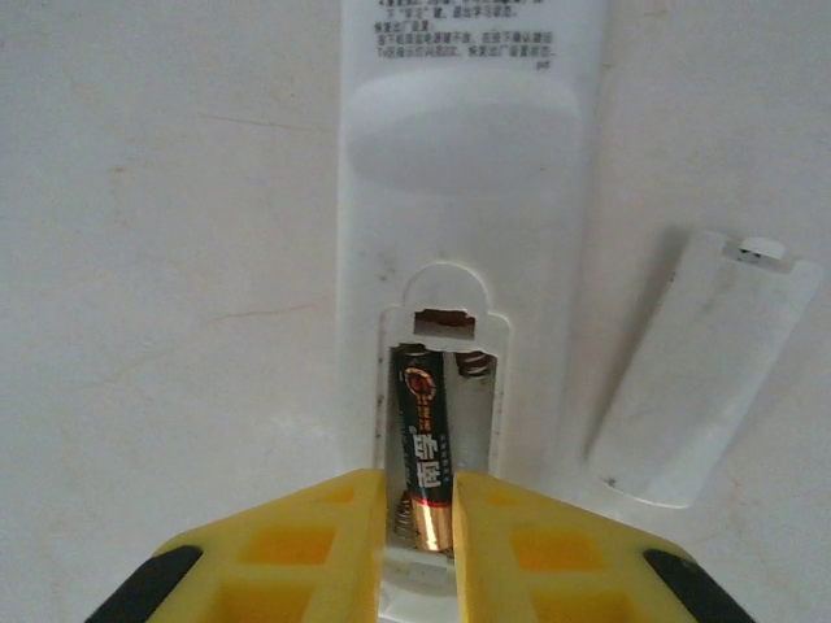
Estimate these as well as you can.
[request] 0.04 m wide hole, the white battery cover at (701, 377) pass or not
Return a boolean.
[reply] true
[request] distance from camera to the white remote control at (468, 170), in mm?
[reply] 93 mm
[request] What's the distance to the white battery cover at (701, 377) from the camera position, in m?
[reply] 0.105 m
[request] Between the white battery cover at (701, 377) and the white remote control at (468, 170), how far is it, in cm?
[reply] 6.4 cm
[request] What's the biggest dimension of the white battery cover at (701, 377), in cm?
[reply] 6.2 cm
